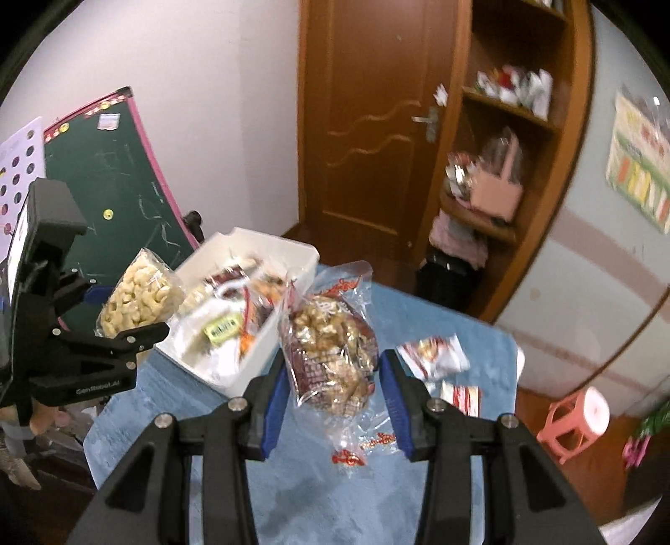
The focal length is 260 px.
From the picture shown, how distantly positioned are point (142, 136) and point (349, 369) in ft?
2.748

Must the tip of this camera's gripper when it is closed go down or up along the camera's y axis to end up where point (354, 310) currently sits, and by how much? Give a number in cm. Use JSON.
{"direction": "up", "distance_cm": 2.7}

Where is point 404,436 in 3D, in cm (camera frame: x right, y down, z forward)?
(2.2, 4.8, 7.1)

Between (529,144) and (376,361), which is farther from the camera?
(529,144)

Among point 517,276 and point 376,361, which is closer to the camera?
point 376,361

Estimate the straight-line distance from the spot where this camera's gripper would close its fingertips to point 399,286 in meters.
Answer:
1.428

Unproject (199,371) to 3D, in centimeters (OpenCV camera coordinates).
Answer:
(-23.2, 14.1, 37.7)

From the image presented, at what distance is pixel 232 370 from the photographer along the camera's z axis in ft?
1.159

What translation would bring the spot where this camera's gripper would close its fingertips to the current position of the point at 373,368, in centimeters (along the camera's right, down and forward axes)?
(1.4, -0.3, -2.8)

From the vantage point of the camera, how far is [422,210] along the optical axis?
137.5 centimetres

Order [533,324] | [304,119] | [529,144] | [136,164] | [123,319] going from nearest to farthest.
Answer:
[123,319], [136,164], [529,144], [533,324], [304,119]

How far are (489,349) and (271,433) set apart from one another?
1.613 feet

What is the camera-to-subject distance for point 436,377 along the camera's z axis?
38.3 cm

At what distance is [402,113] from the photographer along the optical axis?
1061 millimetres

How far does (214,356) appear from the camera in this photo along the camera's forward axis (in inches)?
14.47

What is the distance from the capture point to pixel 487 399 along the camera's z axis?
1.182 feet

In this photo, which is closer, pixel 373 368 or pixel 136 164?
pixel 373 368

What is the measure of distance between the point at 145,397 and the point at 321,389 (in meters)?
0.429

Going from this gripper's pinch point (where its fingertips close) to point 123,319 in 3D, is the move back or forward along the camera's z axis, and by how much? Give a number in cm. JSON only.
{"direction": "forward", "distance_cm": 3.0}

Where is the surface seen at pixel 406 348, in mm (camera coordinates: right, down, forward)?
(122, 104, 422)

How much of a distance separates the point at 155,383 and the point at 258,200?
1.188 meters

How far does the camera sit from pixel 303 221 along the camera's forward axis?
1825 mm

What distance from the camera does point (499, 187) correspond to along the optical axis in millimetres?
694

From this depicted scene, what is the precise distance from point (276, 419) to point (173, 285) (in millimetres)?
153

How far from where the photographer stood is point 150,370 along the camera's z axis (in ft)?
1.203

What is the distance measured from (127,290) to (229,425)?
0.181m

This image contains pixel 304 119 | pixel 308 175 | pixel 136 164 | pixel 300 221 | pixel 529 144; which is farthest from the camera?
pixel 300 221
